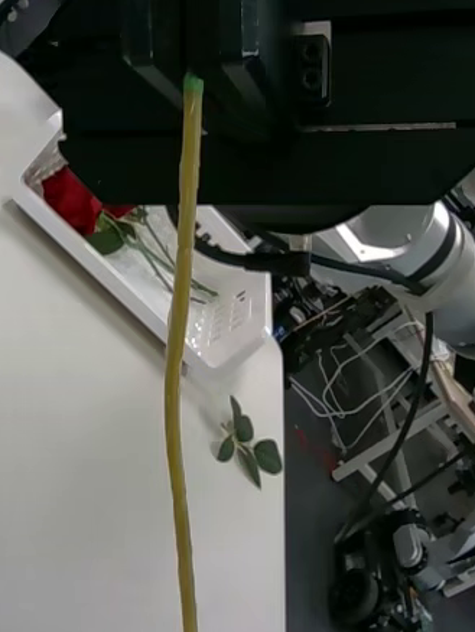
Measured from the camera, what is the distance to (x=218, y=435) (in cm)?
71.3

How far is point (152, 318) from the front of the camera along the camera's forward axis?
2.267 feet

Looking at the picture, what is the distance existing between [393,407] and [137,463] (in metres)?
3.80

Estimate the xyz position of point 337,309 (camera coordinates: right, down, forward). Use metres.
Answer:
(0.209, -0.014, 1.189)

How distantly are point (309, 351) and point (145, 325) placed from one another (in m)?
0.54

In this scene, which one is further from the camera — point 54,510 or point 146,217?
point 146,217

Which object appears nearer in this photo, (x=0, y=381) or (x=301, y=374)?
(x=0, y=381)

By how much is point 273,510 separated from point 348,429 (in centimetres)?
281.9

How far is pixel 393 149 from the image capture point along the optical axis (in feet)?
0.46

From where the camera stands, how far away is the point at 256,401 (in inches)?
34.30

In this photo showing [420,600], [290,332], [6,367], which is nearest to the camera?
[6,367]

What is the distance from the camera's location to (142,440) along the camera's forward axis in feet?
1.91

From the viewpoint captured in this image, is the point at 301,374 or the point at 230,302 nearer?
the point at 230,302

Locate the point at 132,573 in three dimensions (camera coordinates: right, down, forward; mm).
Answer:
(-86, 211, 465)

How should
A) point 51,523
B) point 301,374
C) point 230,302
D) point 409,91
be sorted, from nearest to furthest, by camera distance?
point 409,91 → point 51,523 → point 230,302 → point 301,374

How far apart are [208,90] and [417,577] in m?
2.57

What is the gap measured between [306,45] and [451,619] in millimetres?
3442

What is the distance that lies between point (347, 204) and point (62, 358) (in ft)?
1.53

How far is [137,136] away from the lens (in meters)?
0.15

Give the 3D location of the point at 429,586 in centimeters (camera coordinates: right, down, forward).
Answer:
(77.7, 109.7, 229.5)

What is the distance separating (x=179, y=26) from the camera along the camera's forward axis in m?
0.10

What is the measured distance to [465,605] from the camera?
10.643 feet

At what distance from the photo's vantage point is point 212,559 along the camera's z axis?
557 millimetres
